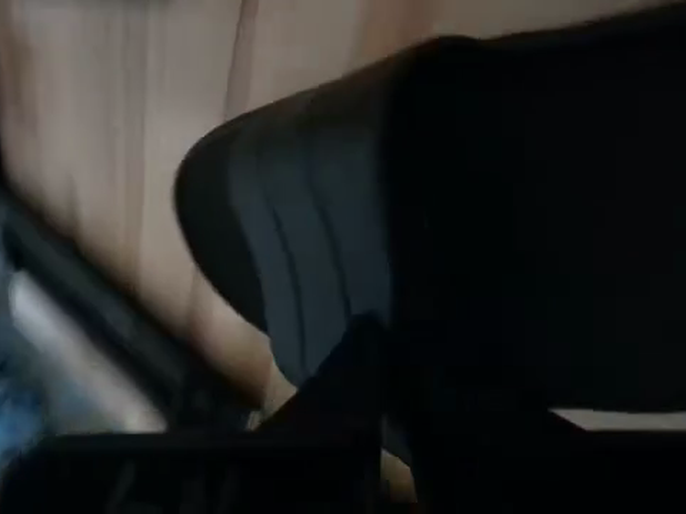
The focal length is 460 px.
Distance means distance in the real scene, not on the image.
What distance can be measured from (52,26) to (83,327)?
0.188 metres

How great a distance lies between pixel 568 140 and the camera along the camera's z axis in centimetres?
12.5

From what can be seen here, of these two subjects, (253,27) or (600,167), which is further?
(253,27)

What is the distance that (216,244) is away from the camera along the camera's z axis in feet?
0.720

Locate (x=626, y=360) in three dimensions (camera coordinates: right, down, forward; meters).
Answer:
(0.083, 0.031, 0.135)

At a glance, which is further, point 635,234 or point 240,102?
point 240,102

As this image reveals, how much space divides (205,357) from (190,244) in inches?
3.12

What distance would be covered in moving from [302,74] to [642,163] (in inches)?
4.48

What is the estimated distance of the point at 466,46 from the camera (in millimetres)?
133

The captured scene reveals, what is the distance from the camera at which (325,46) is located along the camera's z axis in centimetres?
16.0

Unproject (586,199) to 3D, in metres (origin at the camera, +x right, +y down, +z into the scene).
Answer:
(0.067, -0.016, 0.127)

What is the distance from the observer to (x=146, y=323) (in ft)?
0.922

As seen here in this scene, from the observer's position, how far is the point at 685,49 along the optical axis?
10.6 cm

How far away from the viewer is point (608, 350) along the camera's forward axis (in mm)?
136

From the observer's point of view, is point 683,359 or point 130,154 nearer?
point 683,359

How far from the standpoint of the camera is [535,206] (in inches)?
5.27

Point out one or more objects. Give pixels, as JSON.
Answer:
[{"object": "black slide", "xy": [299, 244]}]

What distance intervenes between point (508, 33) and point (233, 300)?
0.542 ft
